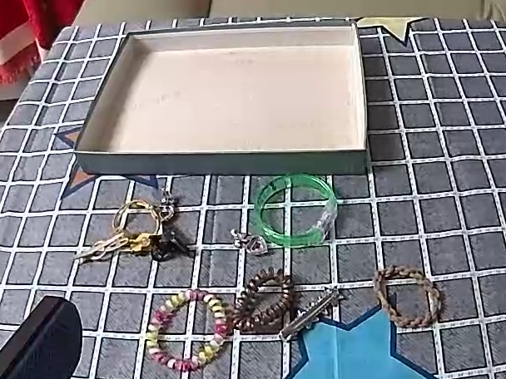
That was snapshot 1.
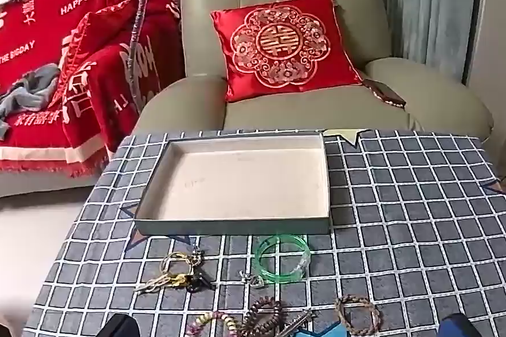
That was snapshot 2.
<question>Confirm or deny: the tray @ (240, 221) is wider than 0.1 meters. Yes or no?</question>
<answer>Yes</answer>
